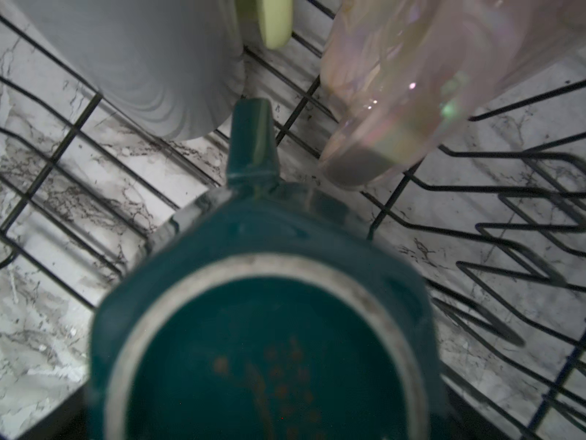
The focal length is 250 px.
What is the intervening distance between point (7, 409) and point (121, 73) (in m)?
0.230

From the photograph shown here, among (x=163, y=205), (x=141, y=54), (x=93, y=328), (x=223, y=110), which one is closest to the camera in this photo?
(x=93, y=328)

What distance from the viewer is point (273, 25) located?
0.119 meters

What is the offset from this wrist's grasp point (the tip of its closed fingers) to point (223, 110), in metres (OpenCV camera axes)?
(-0.032, -0.109, 0.046)

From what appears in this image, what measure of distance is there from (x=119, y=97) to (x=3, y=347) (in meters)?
0.191

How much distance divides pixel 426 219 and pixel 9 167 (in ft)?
1.003

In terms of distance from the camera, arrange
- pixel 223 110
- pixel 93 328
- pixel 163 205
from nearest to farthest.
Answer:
pixel 93 328
pixel 223 110
pixel 163 205

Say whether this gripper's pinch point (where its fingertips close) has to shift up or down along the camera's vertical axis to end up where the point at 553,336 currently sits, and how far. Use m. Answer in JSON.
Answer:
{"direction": "down", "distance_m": 0.029}

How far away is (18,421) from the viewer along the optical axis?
0.154 meters

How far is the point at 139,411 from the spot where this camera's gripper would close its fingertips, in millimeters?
53

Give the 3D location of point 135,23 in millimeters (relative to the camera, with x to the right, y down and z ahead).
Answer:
(-50, -58, 71)

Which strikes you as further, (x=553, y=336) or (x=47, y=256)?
(x=553, y=336)

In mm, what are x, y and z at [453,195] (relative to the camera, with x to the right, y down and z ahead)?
(115, -17, 192)

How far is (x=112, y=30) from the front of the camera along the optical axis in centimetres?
7.1

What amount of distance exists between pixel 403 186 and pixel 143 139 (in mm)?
192

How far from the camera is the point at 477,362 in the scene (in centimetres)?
19.3

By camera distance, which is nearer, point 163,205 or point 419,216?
point 163,205

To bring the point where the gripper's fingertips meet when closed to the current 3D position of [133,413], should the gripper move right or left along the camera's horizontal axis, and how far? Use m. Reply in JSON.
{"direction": "left", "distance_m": 0.023}

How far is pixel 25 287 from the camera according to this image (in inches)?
6.13

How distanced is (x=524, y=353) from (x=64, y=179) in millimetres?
351

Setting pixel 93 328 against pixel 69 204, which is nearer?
pixel 93 328

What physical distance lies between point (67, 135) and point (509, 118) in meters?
0.325

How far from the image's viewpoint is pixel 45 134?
0.522 feet

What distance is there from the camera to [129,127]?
0.167 metres

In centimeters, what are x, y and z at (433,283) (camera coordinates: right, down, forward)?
(9.9, 4.2, 18.9)

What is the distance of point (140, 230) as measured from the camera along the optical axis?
0.166 metres

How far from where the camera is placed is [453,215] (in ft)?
0.629
